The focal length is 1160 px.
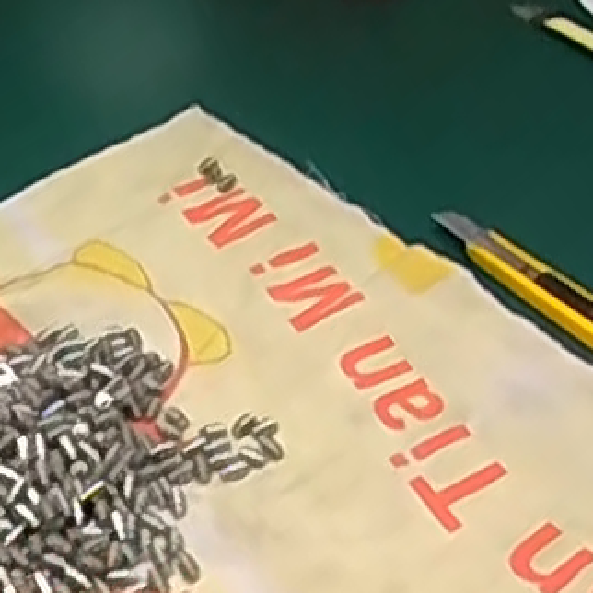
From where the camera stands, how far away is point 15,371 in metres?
0.442

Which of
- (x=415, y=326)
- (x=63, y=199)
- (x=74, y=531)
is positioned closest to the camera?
(x=74, y=531)

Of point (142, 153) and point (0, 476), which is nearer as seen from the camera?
point (0, 476)

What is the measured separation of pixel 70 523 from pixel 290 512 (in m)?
0.075

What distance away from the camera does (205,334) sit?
1.535 ft

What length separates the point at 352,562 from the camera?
1.301ft

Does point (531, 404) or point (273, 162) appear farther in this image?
point (273, 162)

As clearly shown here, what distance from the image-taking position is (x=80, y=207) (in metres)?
0.523

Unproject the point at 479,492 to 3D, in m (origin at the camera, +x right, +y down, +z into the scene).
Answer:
(0.064, 0.068, 0.419)

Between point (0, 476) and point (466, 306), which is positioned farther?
point (466, 306)

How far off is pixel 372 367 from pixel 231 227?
100 millimetres

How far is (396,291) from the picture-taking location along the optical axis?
0.488 meters

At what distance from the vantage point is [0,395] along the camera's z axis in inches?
16.75

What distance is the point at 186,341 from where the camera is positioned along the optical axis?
464 mm

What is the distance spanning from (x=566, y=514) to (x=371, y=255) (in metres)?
0.141

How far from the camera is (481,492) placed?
0.419 meters

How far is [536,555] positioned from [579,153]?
0.286 m

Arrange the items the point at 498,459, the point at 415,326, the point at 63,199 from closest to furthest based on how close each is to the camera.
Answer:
the point at 498,459 → the point at 415,326 → the point at 63,199

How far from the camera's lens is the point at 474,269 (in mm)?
500

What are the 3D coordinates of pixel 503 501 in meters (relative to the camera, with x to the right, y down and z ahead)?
(0.071, 0.071, 0.417)

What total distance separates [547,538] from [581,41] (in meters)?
0.325

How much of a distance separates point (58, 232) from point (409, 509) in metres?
0.201

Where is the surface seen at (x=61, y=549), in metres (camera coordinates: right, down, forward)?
(-0.077, 0.083, 0.385)
